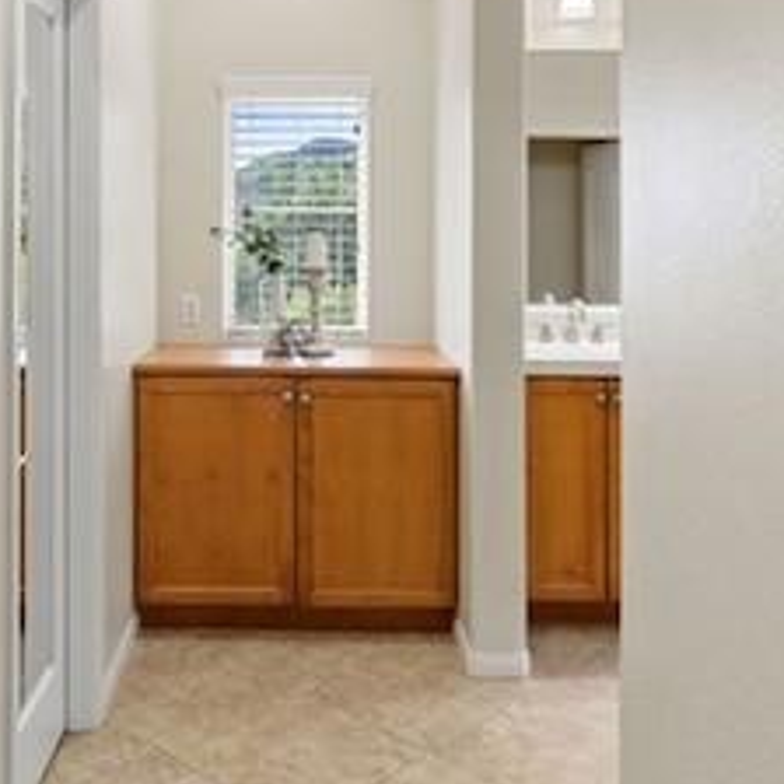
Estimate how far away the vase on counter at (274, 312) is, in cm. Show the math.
Edges: (272, 269), (276, 356)
True size ≈ 35.2 cm
Size in the image = sqrt((276 - 272)^2 + (356 - 269)^2) = 87 px
Focal length ≈ 970 px
Distance = focal length * true size / size in the image = 970 * 35.2 / 87 = 392.5 cm
